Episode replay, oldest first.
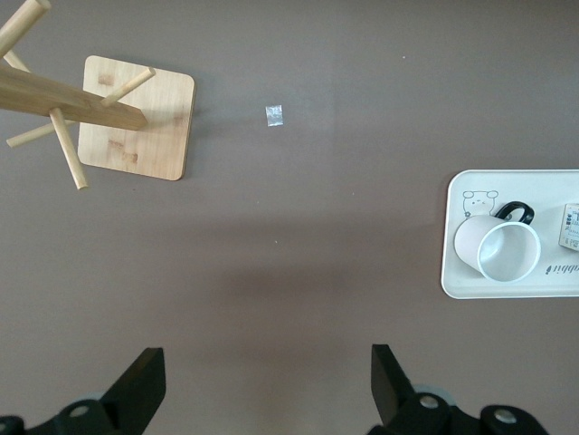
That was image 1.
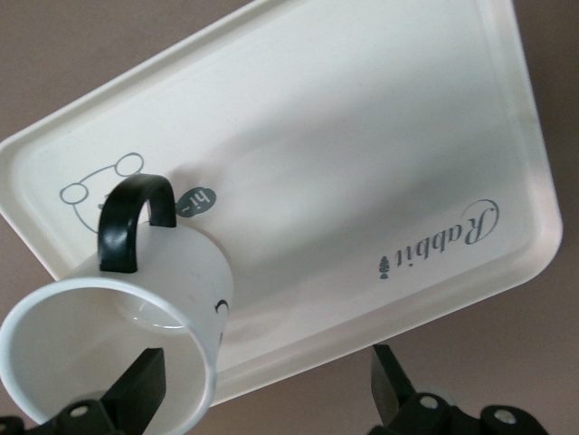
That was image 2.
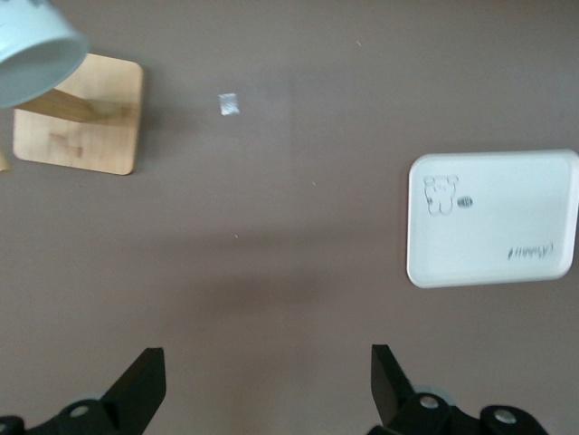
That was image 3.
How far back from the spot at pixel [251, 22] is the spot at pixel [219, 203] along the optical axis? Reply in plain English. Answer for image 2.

How much farther the spot at pixel [219, 203] is than the spot at pixel [251, 22] from the camera: 3.3 cm.

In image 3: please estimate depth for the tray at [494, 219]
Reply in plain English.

The depth at the tray at [494, 219] is 59.4 cm.

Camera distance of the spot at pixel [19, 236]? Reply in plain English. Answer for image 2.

Relative to the camera, the spot at pixel [19, 236] sits at a depth of 22.6 cm.

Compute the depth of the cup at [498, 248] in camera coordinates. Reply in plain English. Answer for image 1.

Relative to the camera, the cup at [498, 248] sits at a depth of 59.2 cm.

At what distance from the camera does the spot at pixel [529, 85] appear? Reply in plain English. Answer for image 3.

The spot at pixel [529, 85] lies at roughly 56.3 cm from the camera.

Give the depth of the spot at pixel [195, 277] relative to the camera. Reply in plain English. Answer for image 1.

Along the camera's viewing axis, the spot at pixel [195, 277] is 58.3 cm out.

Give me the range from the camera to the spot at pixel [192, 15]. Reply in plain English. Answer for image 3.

The spot at pixel [192, 15] lies at roughly 49.4 cm from the camera.

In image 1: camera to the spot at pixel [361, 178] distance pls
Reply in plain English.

The picture puts the spot at pixel [361, 178] at a depth of 56.3 cm.

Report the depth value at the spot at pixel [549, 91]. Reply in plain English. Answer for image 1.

The camera is separated from the spot at pixel [549, 91] by 54.7 cm.

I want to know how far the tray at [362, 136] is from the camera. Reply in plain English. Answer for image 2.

Along the camera's viewing axis, the tray at [362, 136] is 20.7 cm out.

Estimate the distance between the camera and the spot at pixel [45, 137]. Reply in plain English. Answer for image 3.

In camera coordinates, the spot at pixel [45, 137] has a depth of 49.4 cm.

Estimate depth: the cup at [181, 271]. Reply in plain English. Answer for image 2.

From where the picture was taken, the cup at [181, 271] is about 17.2 cm away.

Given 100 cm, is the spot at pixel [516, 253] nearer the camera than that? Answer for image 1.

yep

